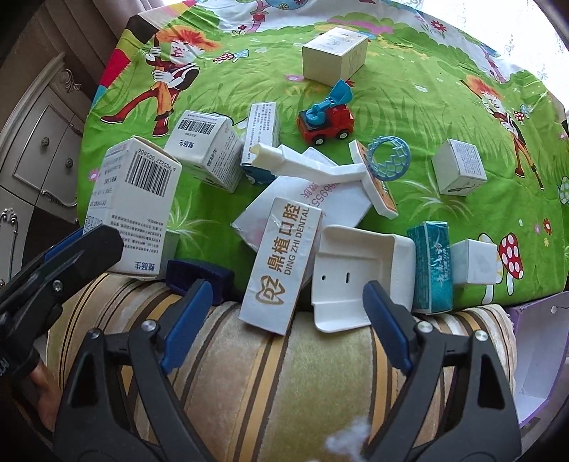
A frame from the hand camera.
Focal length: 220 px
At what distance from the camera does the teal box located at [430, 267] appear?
About 13.2 centimetres
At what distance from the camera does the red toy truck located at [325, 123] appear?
About 19.0 centimetres
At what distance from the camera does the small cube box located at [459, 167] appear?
About 14.5 centimetres
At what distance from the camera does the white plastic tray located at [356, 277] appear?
About 14.5 centimetres
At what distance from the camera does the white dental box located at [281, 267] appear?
About 12.5 centimetres
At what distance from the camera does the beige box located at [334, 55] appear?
About 18.8 centimetres
